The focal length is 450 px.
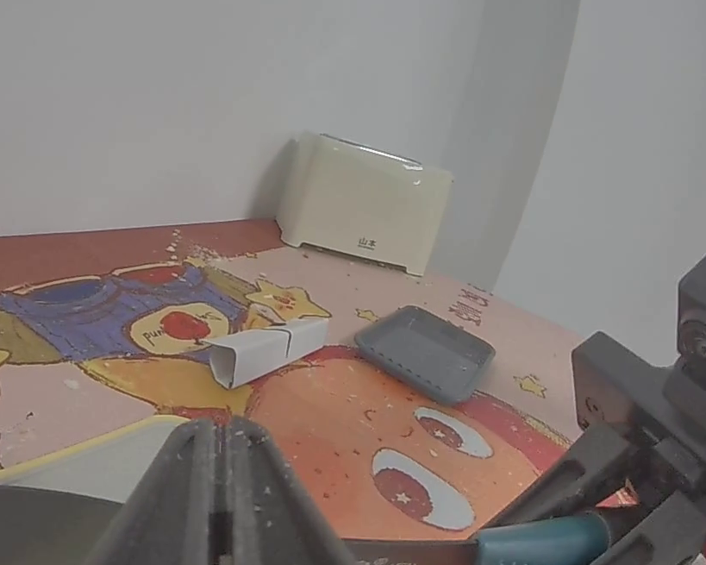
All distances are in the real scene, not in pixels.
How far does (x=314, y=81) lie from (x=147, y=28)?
33.1 cm

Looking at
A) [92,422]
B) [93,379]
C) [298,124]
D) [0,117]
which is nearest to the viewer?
[92,422]

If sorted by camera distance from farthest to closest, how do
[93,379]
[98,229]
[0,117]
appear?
[98,229] → [0,117] → [93,379]

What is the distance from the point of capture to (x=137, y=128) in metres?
0.407

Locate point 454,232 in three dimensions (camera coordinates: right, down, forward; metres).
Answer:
(0.337, -0.157, 1.521)

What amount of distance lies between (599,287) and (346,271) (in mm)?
1016

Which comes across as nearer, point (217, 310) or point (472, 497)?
point (472, 497)

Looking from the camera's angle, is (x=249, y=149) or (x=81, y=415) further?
(x=249, y=149)

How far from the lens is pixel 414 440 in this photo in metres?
0.313

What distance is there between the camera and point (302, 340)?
342mm

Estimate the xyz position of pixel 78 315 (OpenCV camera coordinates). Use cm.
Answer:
(-18.8, 2.9, 27.8)

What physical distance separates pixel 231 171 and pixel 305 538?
1.902ft

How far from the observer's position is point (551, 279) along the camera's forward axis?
136.3cm

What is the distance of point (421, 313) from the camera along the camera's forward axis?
0.507m

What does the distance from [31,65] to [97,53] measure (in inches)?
2.70

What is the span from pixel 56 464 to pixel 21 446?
2.0 cm

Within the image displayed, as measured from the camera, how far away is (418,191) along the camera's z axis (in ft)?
2.134

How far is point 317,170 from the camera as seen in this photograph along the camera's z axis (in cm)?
59.1

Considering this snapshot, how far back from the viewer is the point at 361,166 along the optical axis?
0.607m

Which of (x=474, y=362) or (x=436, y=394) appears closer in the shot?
(x=436, y=394)

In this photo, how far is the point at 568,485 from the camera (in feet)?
0.512

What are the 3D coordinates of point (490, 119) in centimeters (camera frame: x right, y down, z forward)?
(44.8, -48.5, 137.6)

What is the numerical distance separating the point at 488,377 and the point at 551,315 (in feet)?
3.409
